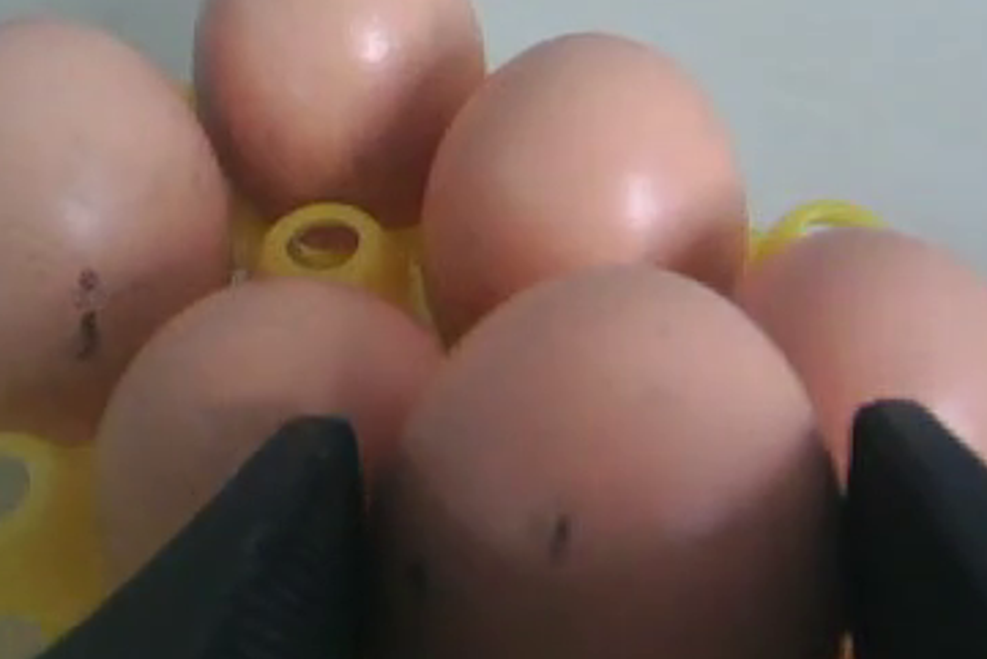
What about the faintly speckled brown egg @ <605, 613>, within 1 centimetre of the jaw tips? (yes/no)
no
